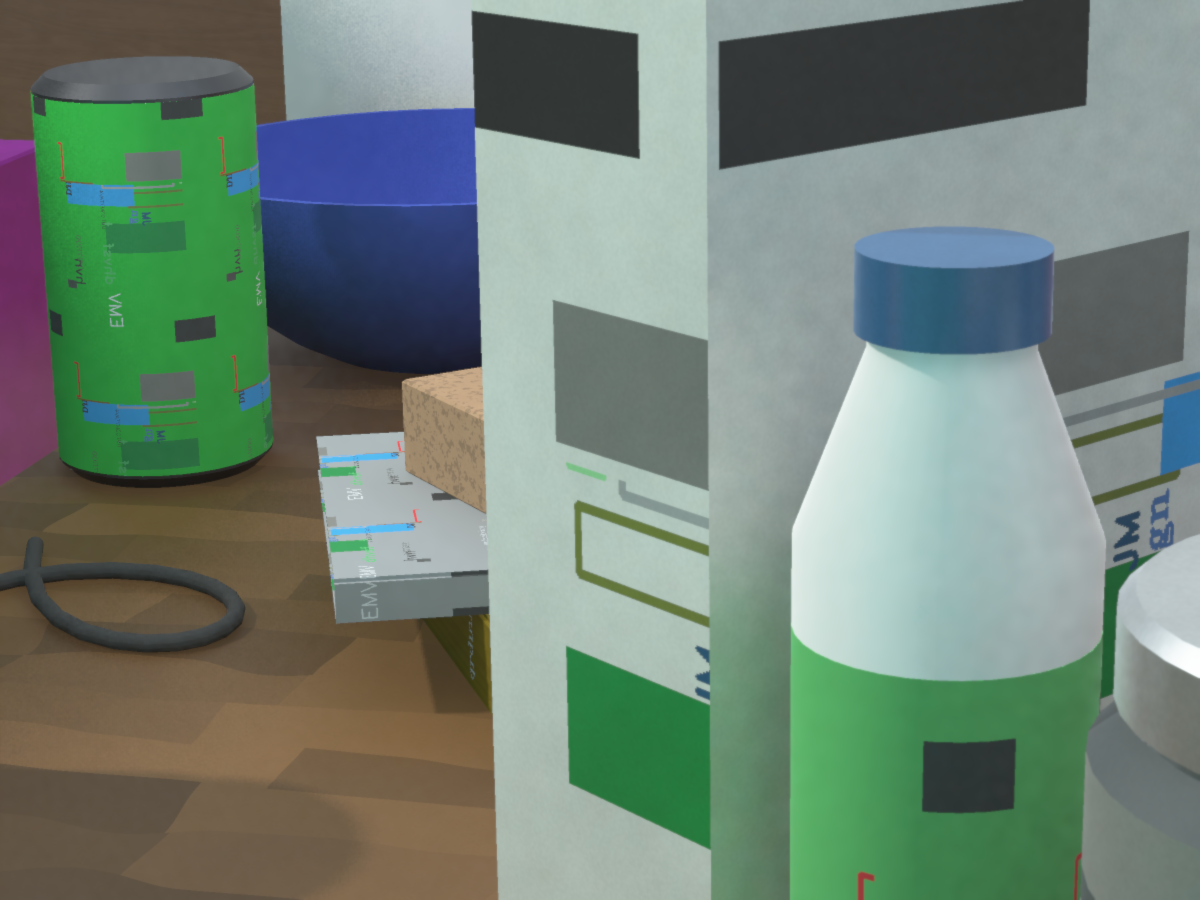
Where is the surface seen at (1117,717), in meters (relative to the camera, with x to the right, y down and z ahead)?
(0.061, 0.031, 0.311)

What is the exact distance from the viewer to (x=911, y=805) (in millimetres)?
400

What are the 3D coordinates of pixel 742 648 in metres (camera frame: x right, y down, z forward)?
(0.024, 0.033, 0.442)

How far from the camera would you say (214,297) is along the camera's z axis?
2.575 feet

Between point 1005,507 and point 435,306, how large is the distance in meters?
0.497

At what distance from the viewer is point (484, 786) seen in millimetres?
580

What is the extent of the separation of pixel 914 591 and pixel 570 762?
0.104 m

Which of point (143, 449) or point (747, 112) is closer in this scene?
point (747, 112)

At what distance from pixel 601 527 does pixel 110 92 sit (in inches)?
14.15

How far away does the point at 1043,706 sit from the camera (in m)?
0.397

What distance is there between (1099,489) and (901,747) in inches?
4.53

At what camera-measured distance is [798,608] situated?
41.0 cm

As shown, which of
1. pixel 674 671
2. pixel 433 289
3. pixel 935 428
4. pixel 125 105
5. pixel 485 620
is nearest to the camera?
pixel 935 428

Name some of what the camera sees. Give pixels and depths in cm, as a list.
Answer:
- bottle (945, 592): 38.9 cm

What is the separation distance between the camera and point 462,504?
66.6 cm

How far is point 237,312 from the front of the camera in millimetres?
792

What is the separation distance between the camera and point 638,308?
433mm

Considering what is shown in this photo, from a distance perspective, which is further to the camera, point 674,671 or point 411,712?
point 411,712
